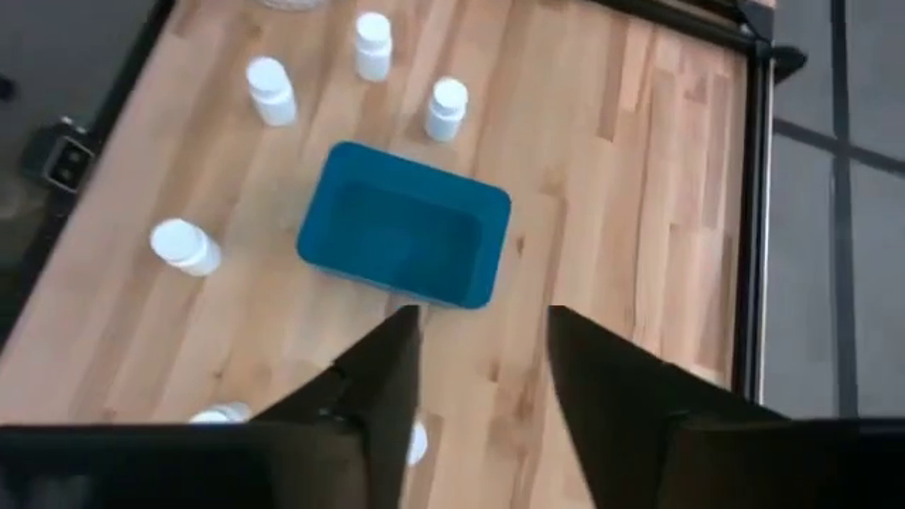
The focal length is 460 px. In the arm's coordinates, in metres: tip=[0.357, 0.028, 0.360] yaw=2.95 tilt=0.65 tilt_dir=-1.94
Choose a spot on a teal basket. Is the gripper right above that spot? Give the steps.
Teal basket: pixel (406, 243)
Spot straight below the gripper: (411, 371)
Offset right in the picture ≈ -0.008 m
Offset up in the picture ≈ 0.133 m
Picture right, in the arm's axes = (cos(yaw), sin(yaw)) = (cos(2.95), sin(2.95)) = (-0.982, 0.190)
Picture up, in the arm's axes = (-sin(yaw), cos(yaw)) = (-0.190, -0.982)
Move = offset right × picture right + offset up × picture up = -0.008 × (-0.982, 0.190) + 0.133 × (-0.190, -0.982) = (-0.017, -0.132) m
Target = tip + move = (0.357, 0.028) + (-0.017, -0.132) = (0.340, -0.104) m
Distance to move = √((-0.017)² + (-0.132)²) = 0.133 m
Lined up (within 0.02 m)? 0.133 ≥ 0.02, so no
